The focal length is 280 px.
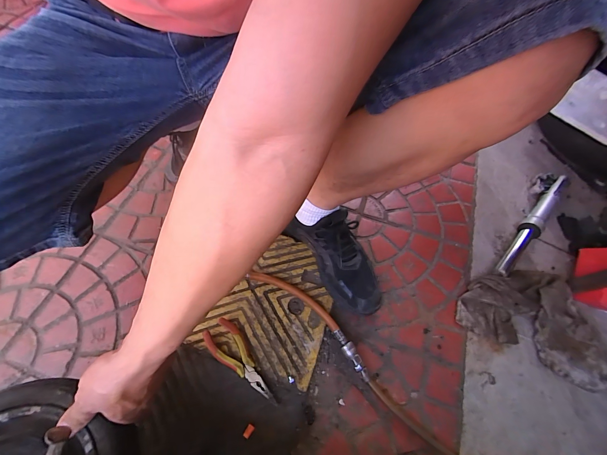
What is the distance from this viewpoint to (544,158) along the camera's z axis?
750 mm

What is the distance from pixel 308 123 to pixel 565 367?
0.669 m

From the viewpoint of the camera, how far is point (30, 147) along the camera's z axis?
1.022 feet

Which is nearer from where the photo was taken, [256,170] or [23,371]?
[256,170]

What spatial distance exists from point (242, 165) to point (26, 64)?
0.315 metres

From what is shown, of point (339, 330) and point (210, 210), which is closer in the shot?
point (210, 210)

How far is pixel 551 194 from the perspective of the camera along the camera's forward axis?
65.9 cm

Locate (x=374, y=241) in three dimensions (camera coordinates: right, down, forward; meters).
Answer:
(0.154, 0.031, 0.601)

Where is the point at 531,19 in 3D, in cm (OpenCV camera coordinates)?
(11.6, -10.6, 14.0)

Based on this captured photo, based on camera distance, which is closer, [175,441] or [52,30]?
[52,30]

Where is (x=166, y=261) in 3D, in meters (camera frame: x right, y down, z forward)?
(-0.118, 0.029, 0.237)

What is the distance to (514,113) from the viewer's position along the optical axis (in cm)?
18.4

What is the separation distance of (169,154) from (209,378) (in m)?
0.512

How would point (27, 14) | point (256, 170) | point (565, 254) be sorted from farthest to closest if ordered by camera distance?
point (27, 14)
point (565, 254)
point (256, 170)

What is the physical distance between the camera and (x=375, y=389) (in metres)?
0.456

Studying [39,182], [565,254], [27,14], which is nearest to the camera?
[39,182]

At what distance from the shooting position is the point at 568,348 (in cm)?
52.0

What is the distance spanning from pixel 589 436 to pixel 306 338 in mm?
514

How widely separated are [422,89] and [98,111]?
352 millimetres

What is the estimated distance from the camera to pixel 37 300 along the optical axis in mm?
508

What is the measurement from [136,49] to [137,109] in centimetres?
7.0

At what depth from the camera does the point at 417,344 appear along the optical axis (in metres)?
0.508

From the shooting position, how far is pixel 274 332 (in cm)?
47.8
